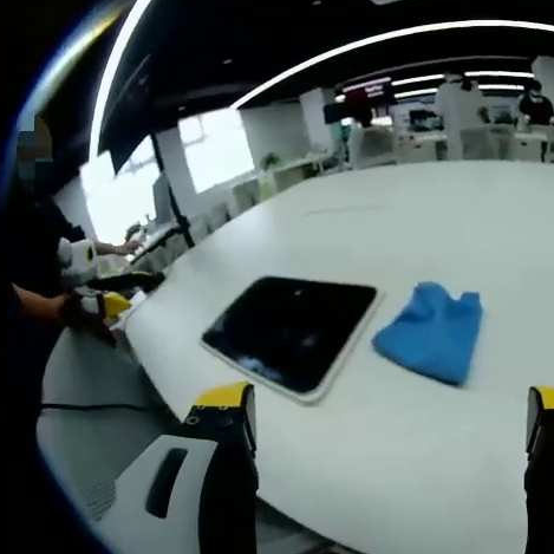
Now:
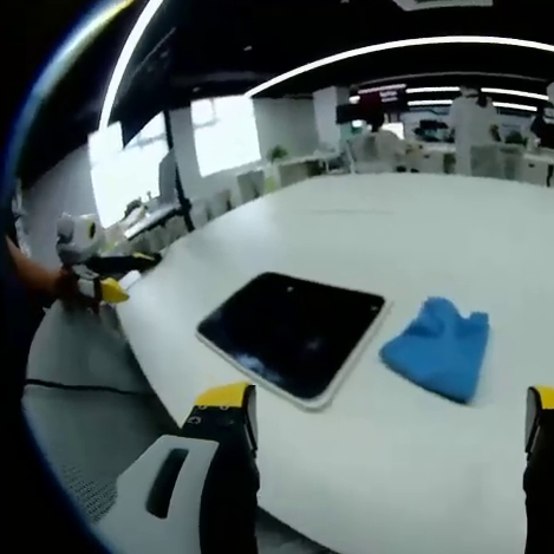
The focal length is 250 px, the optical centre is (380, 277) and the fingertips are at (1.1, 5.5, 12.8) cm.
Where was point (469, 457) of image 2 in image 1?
[465, 441]
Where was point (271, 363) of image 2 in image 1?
[270, 362]
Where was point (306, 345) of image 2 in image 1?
[302, 342]
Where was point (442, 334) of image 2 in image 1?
[432, 318]
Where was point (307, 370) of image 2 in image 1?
[303, 365]
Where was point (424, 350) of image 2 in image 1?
[416, 335]
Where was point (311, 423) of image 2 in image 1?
[308, 416]
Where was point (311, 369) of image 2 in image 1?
[307, 364]
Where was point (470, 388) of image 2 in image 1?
[464, 370]
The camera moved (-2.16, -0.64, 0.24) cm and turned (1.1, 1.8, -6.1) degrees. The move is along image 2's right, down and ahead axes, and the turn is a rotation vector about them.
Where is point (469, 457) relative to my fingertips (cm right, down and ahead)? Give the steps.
Match in image 1: (465, 441)
Lens distortion: too large to triangulate
Estimated depth ≈ 13.8 cm
Right of the camera ≈ 6.5 cm
Down from the camera ≈ 13.2 cm
Offset = (right, down, depth) - fingertips = (6.5, 13.2, 13.8) - (1.1, 5.5, 12.8) = (5.4, 7.7, 1.0) cm
Between the fingers? no
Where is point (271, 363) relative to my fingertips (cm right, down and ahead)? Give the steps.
Match in image 1: (270, 362)
Lens distortion: too large to triangulate
Estimated depth ≈ 22.4 cm
Right of the camera ≈ -11.0 cm
Down from the camera ≈ 8.7 cm
Offset = (right, down, depth) - fingertips = (-11.0, 8.7, 22.4) - (1.1, 5.5, 12.8) = (-12.1, 3.2, 9.6) cm
Between the fingers? no
